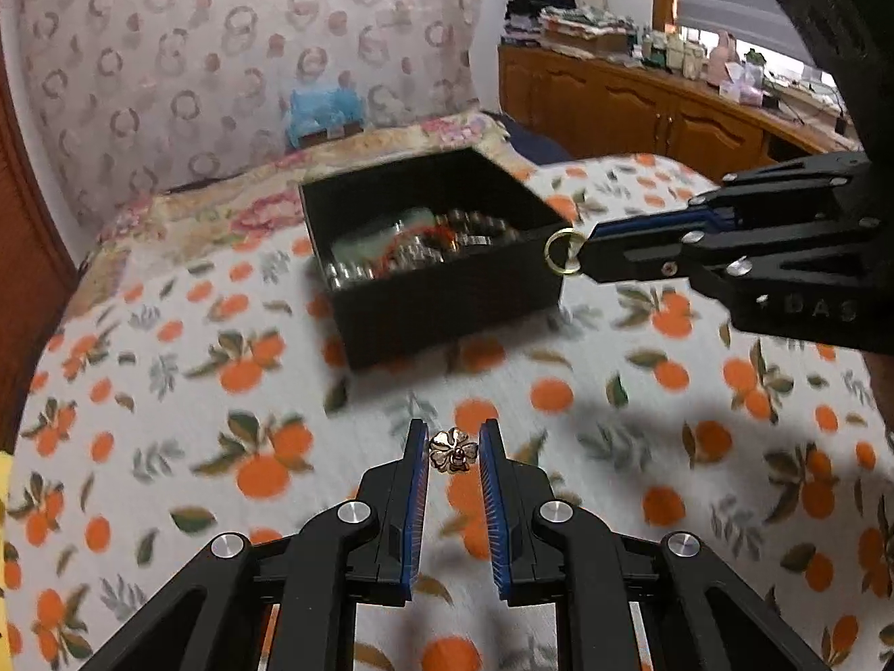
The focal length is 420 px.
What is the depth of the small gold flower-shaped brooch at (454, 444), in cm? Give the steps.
Real span ≈ 1.5 cm
Endpoints: (454, 427), (454, 475)
Apparent span = 475 - 427 = 48 px
Depth = focal length · real span / apparent span = 420 · 1.5 / 48 = 13.1 cm
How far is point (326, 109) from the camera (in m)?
1.706
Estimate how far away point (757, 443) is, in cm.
17.0
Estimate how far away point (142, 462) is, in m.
0.169
